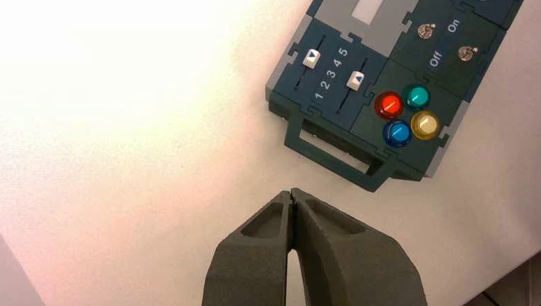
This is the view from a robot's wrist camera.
camera range to point x=212, y=47 - 42.7 cm
camera range to point x=442, y=182 - 42.3 cm
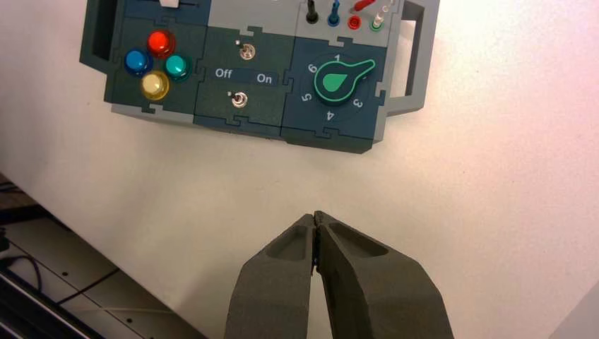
camera range to the green knob at x=338, y=79 - 29.7 cm
camera range to point x=417, y=233 - 39.3 cm
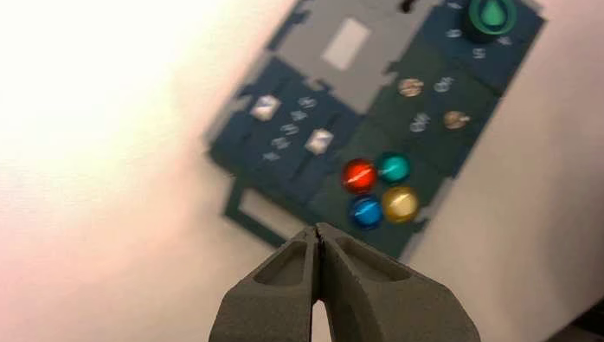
camera range to the box at x=356, y=45 - 35.1 cm
camera range to point x=28, y=221 - 36.9 cm
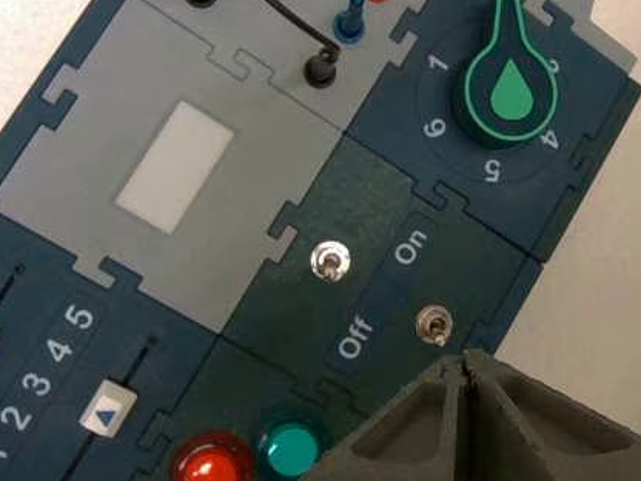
camera range to point x=164, y=201 - 27.8 cm
camera range to the blank white panel at x=174, y=167 - 27.8 cm
